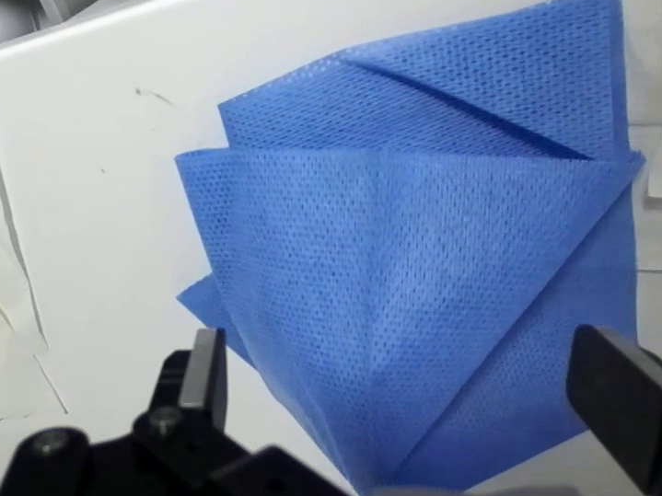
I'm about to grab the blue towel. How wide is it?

25 cm

